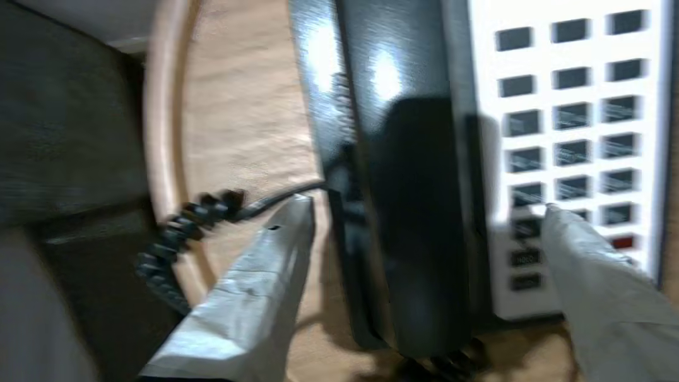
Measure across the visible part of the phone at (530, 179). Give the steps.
Physical size ~ 16.4 cm
Edges: (325, 179), (667, 179)
Size in pixels = 667 - 325 = 342 px
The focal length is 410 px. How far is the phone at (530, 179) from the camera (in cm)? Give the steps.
Depth = focal length * physical size / size in pixels = 410 * 16.4 / 342 = 19.7 cm
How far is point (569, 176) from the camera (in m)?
0.20
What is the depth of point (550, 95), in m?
0.19
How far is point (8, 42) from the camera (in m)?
0.45
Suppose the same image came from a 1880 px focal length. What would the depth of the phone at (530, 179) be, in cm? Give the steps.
Depth = focal length * physical size / size in pixels = 1880 * 16.4 / 342 = 90.2 cm
